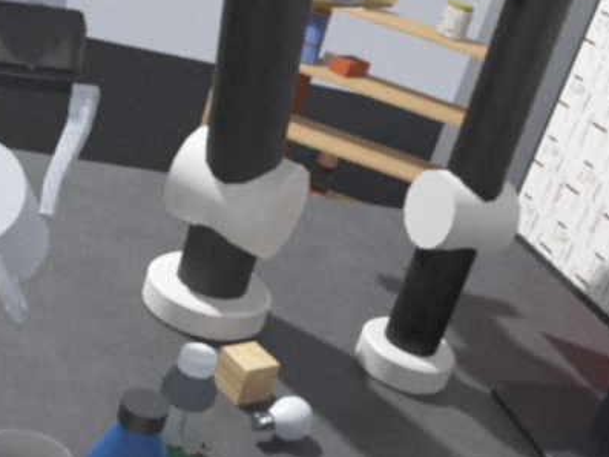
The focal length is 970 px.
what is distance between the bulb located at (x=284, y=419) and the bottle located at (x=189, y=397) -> approximately 12.3cm
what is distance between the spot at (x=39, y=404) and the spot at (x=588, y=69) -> approximately 70.6cm
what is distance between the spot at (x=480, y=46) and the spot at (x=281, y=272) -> approximately 161.7cm
